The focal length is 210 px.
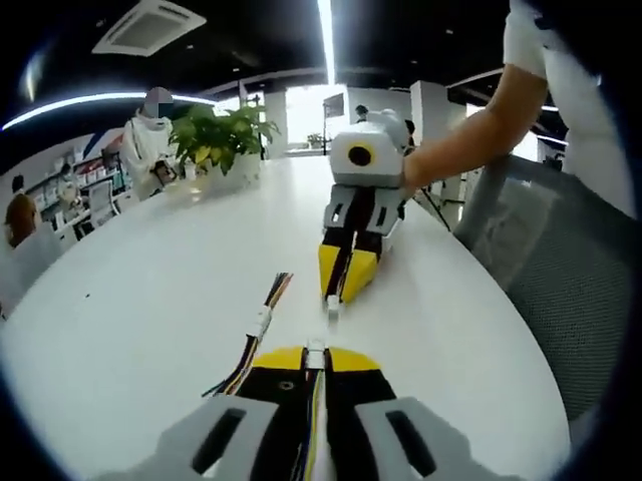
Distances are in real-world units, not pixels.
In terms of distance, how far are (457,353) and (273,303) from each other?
0.17 m

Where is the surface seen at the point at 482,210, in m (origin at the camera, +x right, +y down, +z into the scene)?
(0.257, -0.061, 0.258)

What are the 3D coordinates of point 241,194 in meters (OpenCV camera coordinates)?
(-0.234, -0.164, 0.596)

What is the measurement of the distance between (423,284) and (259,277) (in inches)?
7.14

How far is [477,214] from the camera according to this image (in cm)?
26.6

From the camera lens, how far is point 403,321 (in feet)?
0.54

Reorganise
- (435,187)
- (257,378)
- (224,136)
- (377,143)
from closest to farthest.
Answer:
(257,378), (377,143), (224,136), (435,187)

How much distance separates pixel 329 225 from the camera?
207 mm

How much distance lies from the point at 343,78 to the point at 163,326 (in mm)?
5207

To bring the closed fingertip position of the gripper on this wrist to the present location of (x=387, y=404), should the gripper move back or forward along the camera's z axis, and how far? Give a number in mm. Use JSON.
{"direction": "back", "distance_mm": 72}

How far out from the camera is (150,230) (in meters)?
0.40

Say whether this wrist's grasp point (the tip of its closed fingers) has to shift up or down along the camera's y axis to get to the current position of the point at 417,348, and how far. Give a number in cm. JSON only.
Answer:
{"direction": "down", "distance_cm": 2.6}

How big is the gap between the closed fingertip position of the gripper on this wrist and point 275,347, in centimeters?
4.6

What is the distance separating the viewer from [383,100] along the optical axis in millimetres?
3777

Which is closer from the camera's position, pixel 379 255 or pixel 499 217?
pixel 379 255

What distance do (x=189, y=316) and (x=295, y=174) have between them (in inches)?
30.87

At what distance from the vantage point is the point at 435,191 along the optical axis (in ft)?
9.63

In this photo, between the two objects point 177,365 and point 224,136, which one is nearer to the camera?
point 177,365

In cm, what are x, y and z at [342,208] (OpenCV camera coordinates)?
(2.4, -4.2, 21.5)

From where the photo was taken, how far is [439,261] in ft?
0.80

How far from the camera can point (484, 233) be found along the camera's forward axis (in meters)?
0.25

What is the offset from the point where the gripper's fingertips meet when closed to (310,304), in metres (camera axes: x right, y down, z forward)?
(-0.005, 0.000, 0.066)

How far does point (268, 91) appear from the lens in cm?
383.8

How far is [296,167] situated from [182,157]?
63.4 cm

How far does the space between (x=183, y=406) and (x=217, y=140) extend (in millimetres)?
650

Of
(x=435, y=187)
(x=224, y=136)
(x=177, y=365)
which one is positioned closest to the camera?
(x=177, y=365)

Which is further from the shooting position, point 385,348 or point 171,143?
point 171,143
